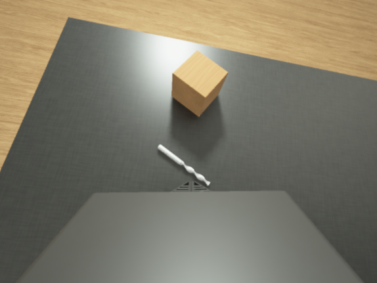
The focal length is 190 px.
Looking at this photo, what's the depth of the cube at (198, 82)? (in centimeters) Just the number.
19.0

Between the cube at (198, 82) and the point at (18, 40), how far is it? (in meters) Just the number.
1.218

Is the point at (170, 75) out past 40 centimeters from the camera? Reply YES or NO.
NO

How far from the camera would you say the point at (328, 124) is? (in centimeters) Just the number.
24.1

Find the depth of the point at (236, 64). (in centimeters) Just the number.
25.7

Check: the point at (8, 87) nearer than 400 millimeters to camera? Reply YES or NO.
NO

